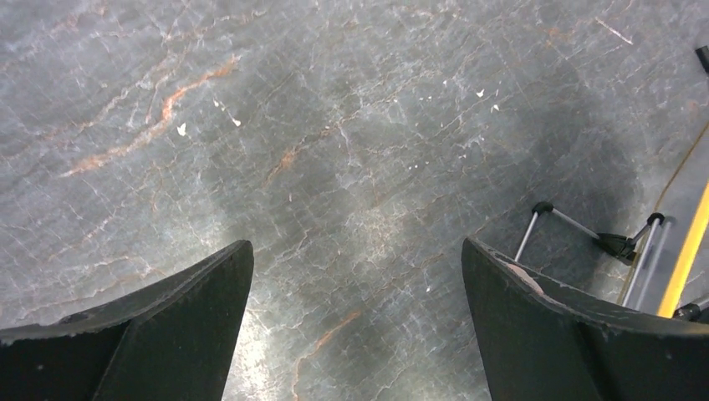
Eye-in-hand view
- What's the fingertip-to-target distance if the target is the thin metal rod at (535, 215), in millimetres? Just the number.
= 348
